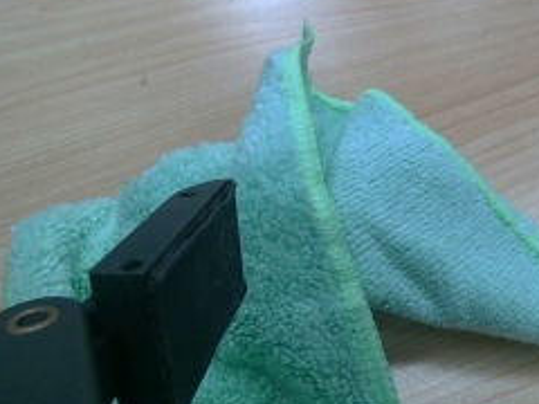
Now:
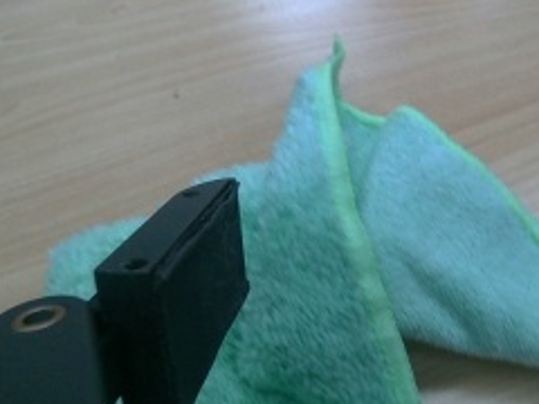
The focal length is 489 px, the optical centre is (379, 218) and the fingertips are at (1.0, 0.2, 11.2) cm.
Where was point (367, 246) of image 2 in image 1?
[335, 218]
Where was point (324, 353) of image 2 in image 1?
[293, 322]
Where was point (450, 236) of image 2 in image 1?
[416, 210]
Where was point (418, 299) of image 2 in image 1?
[386, 270]
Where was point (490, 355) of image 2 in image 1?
[455, 324]
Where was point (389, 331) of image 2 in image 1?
[358, 300]
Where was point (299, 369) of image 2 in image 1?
[268, 338]
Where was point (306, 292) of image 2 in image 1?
[275, 262]
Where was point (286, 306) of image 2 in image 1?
[255, 276]
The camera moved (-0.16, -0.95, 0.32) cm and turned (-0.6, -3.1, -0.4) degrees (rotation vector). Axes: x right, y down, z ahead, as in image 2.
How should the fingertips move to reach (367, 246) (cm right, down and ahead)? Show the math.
In image 1: (335, 218)
Lens distortion: small
Corrected for the turn = (335, 218) rotated by (0.6, 3.1, 0.4) degrees = (362, 213)
Shift in y = 213 - 246 = -33 px
Pixels from centre = 213 - 218 = -5 px
Depth = (focal length * move down - pixels from centre * move ahead) / shift = (489 * (-0.95) - (-5) * 0.32) / (-33) = (-464.55 - (-1.6)) / (-33) = -462.95 / (-33) = 14.0 cm
Right of the camera = (x - centre x) * depth / focal length = (367 - 379) * 14.0 / 489 = -0.3 cm
Down from the camera = (y - centre y) * depth / focal length = (246 - 218) * 14.0 / 489 = 0.8 cm
Offset = (right, down, depth) - fingertips = (-0.3, 0.8, 14.0) - (1.0, 0.2, 11.2) = (-1.3, 0.6, 2.8) cm
Is that point where the fingertips would close? no
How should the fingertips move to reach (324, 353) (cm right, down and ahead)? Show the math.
In image 1: (293, 322)
Lens distortion: small
Corrected for the turn = (293, 322) rotated by (0.6, 3.1, 0.4) degrees = (320, 315)
Shift in y = 315 - 353 = -38 px
Pixels from centre = 315 - 218 = 97 px
Depth = (focal length * move down - pixels from centre * move ahead) / shift = (489 * (-0.95) - 97 * 0.32) / (-38) = (-464.55 - 31.04) / (-38) = -495.59 / (-38) = 13.0 cm
Right of the camera = (x - centre x) * depth / focal length = (324 - 379) * 13.0 / 489 = -1.5 cm
Down from the camera = (y - centre y) * depth / focal length = (353 - 218) * 13.0 / 489 = 3.6 cm
Offset = (right, down, depth) - fingertips = (-1.5, 3.6, 13.0) - (1.0, 0.2, 11.2) = (-2.5, 3.4, 1.8) cm
Is that point where the fingertips would close? no
